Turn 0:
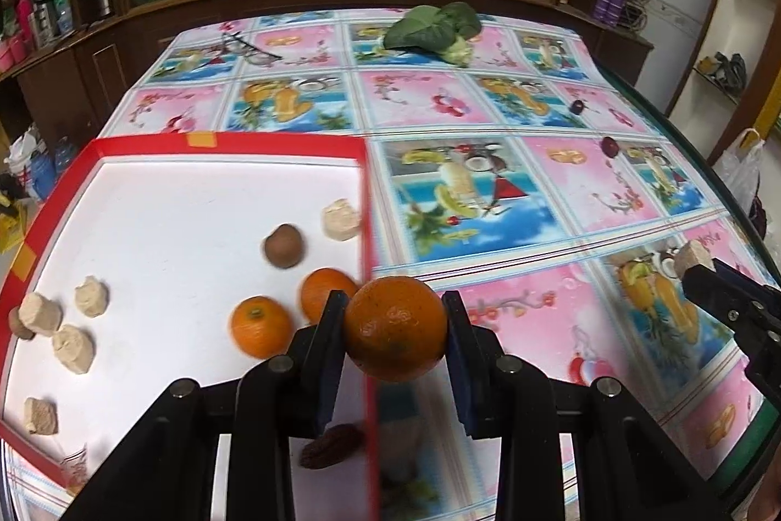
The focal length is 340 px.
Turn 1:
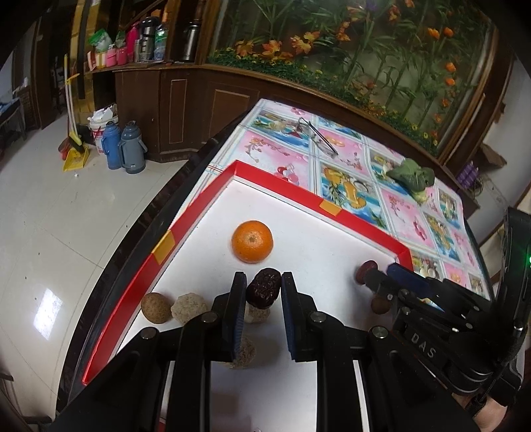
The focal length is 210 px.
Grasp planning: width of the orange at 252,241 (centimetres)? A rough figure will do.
3 cm.
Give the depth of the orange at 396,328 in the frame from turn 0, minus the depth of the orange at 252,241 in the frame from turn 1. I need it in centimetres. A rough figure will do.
-6 cm.
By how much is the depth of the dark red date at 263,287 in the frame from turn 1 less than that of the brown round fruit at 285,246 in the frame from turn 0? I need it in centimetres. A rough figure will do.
6 cm.
